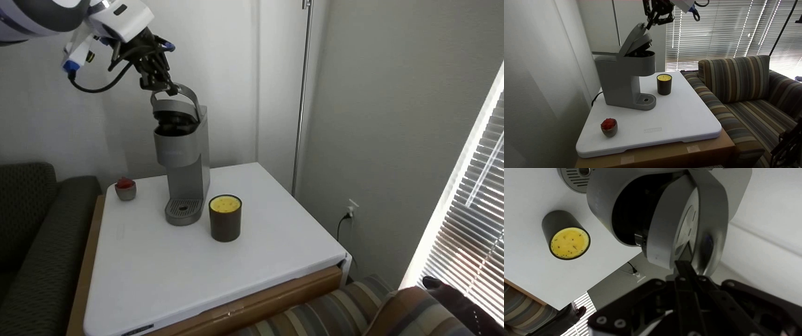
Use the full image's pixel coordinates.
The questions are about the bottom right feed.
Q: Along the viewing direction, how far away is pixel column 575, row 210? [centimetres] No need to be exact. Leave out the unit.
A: 46
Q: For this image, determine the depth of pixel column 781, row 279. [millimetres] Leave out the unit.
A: 747
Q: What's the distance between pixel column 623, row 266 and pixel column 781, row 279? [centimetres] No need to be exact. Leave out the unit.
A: 88
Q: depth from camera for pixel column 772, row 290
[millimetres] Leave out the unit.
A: 829
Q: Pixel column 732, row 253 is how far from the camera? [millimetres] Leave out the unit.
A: 912
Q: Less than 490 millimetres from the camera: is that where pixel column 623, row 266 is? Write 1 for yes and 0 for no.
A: 0
